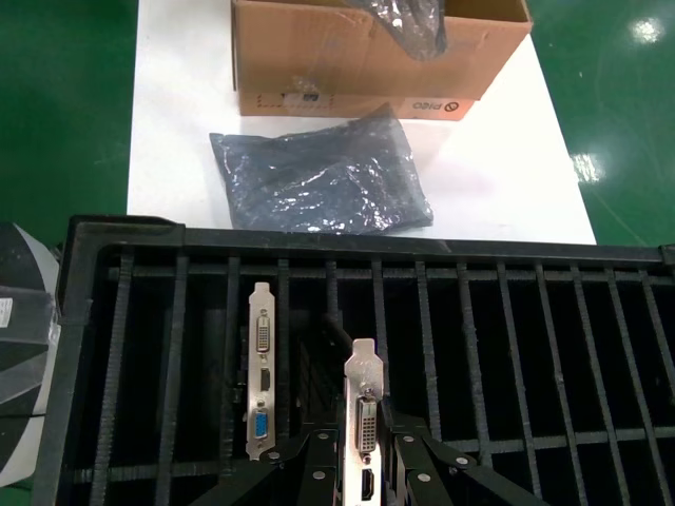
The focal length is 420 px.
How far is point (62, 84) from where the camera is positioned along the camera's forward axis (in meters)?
1.25

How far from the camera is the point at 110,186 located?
1176mm

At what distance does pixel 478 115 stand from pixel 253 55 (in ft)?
1.11

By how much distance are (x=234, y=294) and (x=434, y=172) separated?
341 millimetres

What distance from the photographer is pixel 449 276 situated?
0.36 meters

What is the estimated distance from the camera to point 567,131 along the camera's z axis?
63.34 inches

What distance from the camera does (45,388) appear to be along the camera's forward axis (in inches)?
29.89

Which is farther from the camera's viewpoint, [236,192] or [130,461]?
[236,192]

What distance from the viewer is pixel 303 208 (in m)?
0.46

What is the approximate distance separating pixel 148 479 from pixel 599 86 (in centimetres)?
208.5

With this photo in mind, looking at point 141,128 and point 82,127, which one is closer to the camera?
point 141,128

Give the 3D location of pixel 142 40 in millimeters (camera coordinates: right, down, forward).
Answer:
(-251, -275, 522)

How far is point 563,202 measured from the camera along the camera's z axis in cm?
57.2

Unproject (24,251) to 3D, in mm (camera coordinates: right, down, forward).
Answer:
(-641, -9, 832)

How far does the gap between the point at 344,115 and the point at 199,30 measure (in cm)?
22.5

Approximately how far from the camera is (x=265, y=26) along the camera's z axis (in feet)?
1.27

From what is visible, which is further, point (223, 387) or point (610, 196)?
point (610, 196)

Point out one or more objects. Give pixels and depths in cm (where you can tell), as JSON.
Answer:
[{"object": "twin card", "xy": [261, 369], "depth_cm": 28.4}, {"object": "graphics card", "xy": [363, 421]}]
